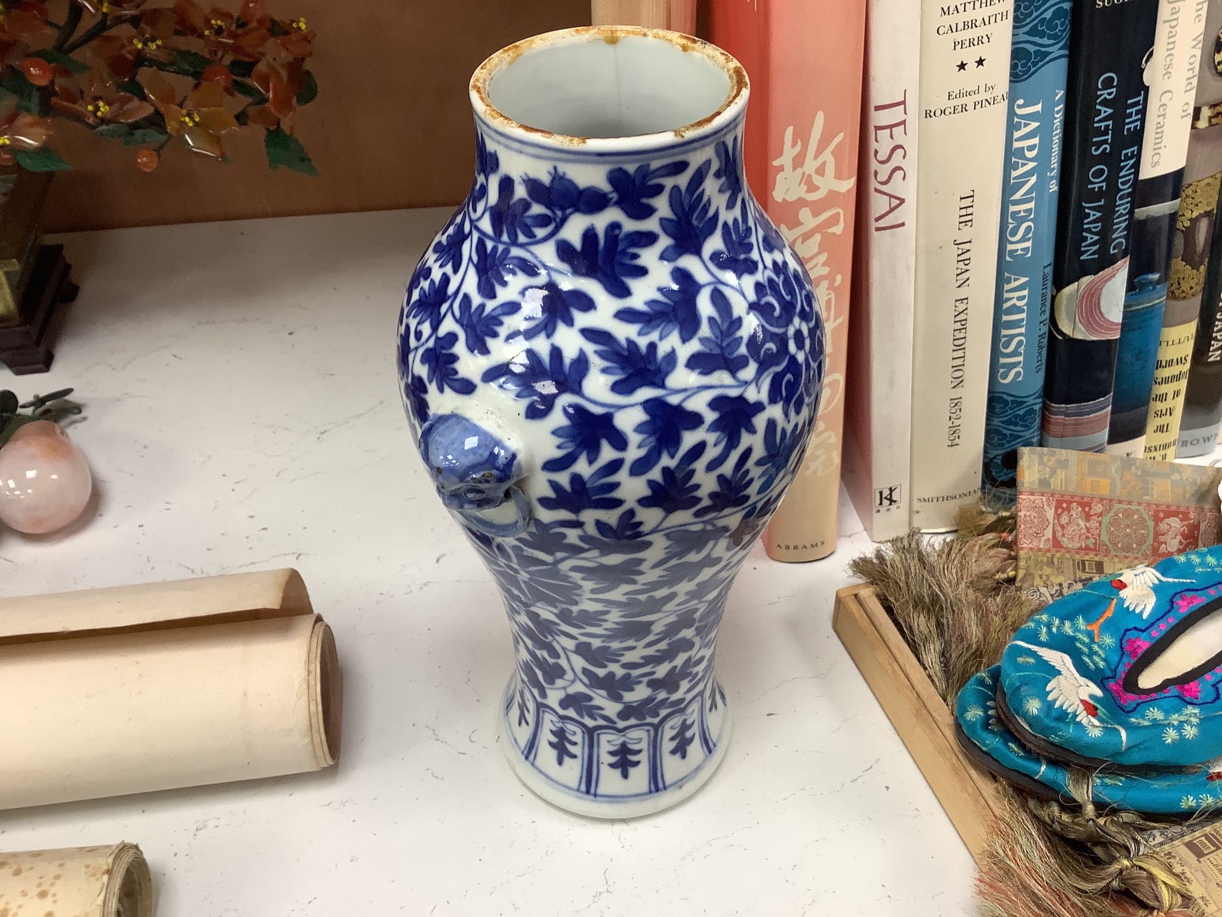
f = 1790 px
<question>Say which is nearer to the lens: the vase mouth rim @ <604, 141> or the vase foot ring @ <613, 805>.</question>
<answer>The vase mouth rim.</answer>
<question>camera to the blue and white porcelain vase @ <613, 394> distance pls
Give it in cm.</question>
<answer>64.0 cm.</answer>
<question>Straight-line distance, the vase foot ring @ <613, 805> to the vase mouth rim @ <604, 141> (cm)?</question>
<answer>31.8 cm.</answer>
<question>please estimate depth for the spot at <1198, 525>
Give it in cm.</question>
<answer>87.9 cm.</answer>
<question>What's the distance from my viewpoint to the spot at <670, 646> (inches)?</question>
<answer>29.6 in.</answer>
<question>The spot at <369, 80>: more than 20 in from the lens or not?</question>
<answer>Yes.</answer>
